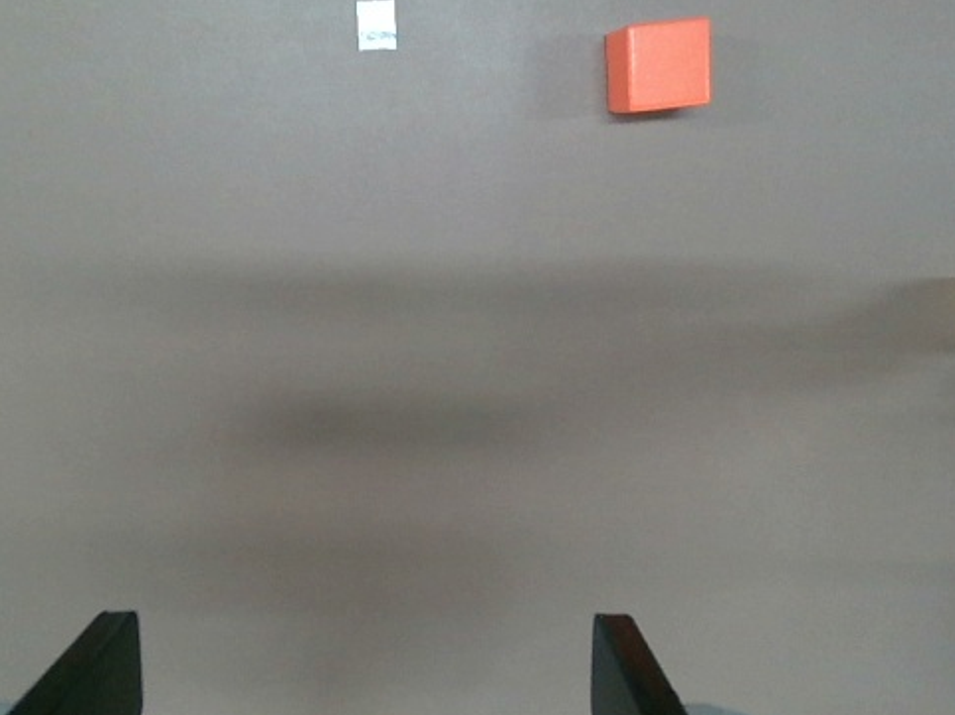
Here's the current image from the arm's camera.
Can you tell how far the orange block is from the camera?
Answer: Approx. 45.0 centimeters
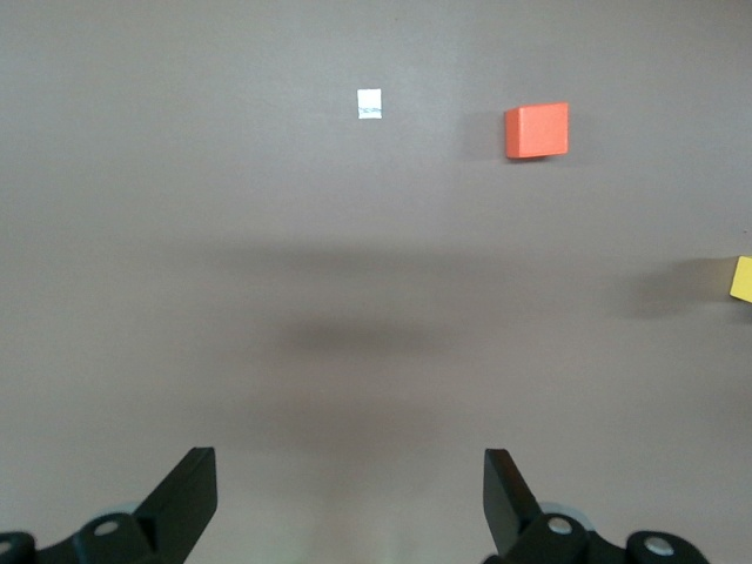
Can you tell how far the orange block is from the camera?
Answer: Approx. 45.0 centimeters
